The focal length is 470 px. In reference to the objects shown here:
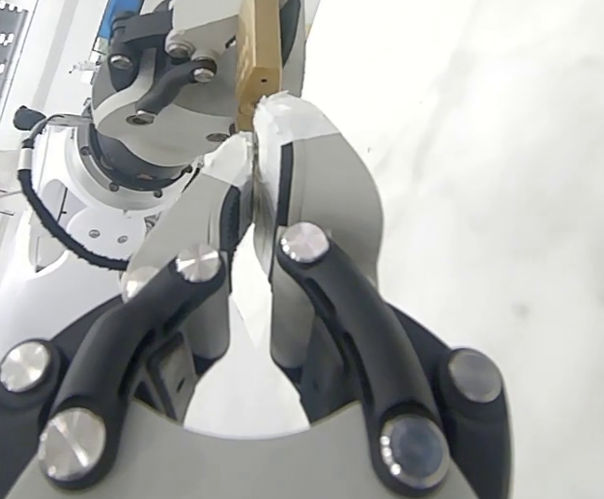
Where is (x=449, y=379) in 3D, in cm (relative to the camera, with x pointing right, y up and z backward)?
(2.2, -1.9, -7.9)

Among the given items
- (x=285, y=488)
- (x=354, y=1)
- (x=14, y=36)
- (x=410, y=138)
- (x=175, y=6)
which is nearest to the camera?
(x=285, y=488)

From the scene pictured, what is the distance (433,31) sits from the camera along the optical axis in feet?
1.131

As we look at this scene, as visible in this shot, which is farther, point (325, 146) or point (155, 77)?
point (155, 77)

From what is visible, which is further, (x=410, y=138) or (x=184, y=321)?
(x=410, y=138)

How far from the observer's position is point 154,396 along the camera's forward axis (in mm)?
80

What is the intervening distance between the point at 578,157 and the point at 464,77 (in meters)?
0.103

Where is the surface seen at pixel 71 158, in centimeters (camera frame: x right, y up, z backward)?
(-12.8, 4.9, -24.6)

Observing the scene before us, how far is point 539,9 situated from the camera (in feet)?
0.860

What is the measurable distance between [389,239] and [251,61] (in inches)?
9.74

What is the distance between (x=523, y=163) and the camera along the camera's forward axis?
0.859 feet

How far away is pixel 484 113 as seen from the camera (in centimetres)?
29.1

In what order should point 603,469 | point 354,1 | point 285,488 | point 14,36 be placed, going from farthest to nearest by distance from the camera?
1. point 14,36
2. point 354,1
3. point 603,469
4. point 285,488

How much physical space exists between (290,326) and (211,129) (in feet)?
0.409

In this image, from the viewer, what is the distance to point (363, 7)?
1.462 feet

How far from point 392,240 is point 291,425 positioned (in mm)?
187

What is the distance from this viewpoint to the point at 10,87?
6.208 m

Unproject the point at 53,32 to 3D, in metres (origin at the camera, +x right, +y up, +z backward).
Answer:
(-3.638, 3.149, -5.970)

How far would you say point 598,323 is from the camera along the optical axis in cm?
22.1

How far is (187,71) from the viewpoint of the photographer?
0.156 metres

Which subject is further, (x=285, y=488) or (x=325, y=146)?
(x=325, y=146)

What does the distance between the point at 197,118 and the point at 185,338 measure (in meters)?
0.127

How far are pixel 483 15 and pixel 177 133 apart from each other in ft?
0.754
